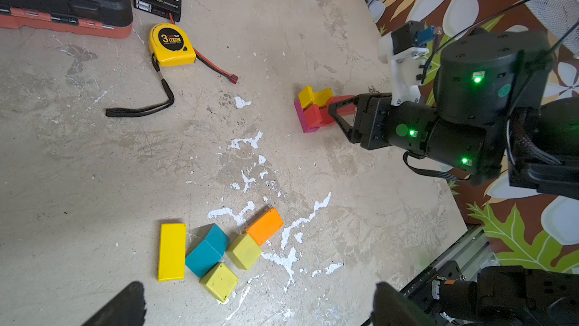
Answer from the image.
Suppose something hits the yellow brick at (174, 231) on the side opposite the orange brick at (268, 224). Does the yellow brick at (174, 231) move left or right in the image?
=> Right.
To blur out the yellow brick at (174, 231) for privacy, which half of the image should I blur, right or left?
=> Left.
